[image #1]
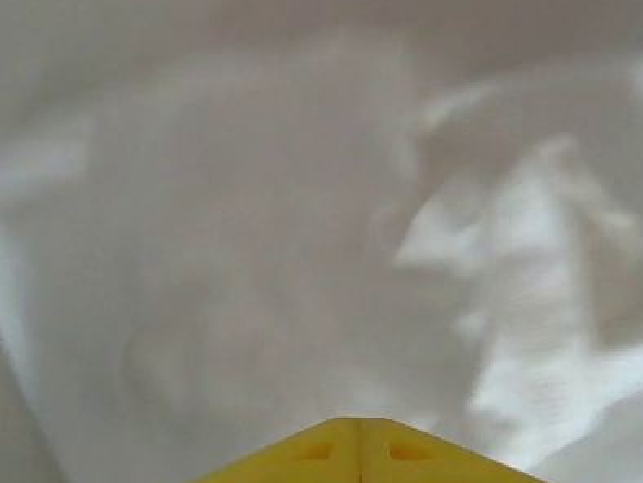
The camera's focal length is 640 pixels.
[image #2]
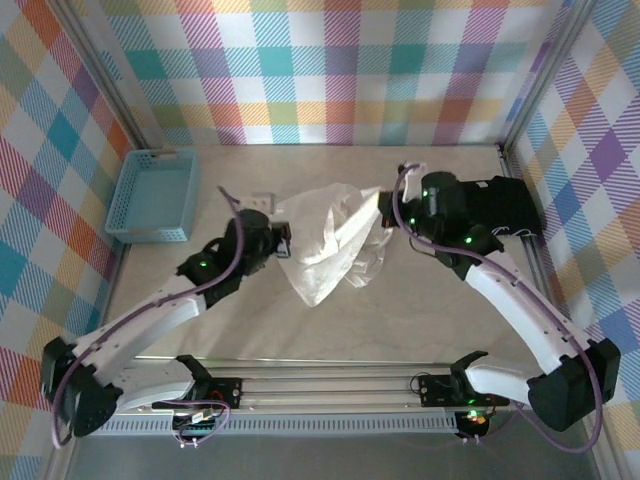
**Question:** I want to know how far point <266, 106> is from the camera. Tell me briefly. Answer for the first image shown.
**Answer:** Relative to the camera, point <266, 106> sits at a depth of 0.411m.

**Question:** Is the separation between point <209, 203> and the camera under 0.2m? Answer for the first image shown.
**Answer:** no

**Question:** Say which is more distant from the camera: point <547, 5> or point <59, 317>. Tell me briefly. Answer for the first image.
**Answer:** Of point <547, 5> and point <59, 317>, the one with the larger depth is point <547, 5>.

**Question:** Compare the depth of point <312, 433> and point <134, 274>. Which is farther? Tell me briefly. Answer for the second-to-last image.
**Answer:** Of the two, point <312, 433> and point <134, 274>, the farther is point <134, 274>.

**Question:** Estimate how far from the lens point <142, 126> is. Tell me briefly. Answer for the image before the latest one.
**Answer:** Measured from the camera, point <142, 126> is 0.378m away.

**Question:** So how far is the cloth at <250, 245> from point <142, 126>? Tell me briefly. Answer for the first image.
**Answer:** The cloth at <250, 245> and point <142, 126> are 0.097m apart.

